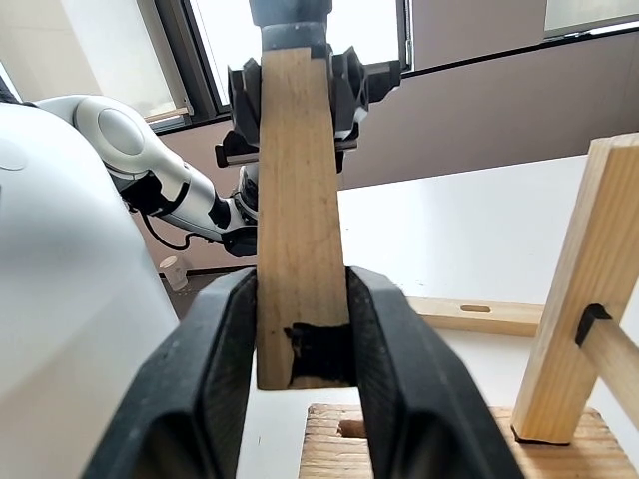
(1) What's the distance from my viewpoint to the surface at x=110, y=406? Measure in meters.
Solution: 0.227 meters.
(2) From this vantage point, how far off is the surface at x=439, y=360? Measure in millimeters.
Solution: 61 millimeters.
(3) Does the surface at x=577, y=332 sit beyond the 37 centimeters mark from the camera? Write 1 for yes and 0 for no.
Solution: 0
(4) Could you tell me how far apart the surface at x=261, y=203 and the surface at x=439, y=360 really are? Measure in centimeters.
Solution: 8.0 centimeters.
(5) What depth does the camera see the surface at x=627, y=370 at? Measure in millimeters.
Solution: 148 millimeters.
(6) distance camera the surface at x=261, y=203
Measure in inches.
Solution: 4.4 inches.
